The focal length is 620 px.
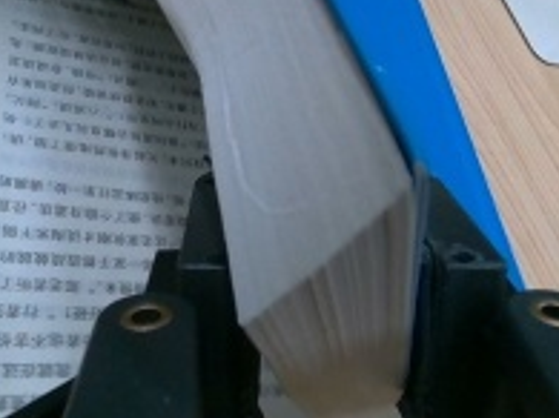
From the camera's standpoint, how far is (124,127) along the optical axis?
19.2 cm

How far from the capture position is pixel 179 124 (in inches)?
7.94

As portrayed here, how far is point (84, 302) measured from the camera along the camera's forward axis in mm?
160

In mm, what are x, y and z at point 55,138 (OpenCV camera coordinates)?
(-66, -21, 179)

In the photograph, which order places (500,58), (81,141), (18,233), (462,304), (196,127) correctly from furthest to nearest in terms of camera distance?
1. (500,58)
2. (196,127)
3. (81,141)
4. (18,233)
5. (462,304)

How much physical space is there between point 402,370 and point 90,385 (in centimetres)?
4.2

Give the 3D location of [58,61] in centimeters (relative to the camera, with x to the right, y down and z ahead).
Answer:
(-7.0, -4.7, 19.3)

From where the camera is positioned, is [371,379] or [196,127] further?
[196,127]

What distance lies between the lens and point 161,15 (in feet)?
0.73

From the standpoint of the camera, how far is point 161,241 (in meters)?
0.18

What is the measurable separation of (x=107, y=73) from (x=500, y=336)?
0.525 ft

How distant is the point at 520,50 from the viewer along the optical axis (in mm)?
318

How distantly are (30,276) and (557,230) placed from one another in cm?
20.5

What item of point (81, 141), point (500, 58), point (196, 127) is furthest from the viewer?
point (500, 58)

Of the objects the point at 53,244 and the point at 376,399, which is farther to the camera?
the point at 53,244

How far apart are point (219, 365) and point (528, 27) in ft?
1.01

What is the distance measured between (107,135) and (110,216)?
28 millimetres

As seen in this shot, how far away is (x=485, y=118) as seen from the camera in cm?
27.6

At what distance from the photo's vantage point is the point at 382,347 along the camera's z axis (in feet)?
0.27

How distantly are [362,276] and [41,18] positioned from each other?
16.4 centimetres

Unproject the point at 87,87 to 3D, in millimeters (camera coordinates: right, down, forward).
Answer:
(-61, -39, 193)

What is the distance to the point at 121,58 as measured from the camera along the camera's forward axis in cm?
20.5
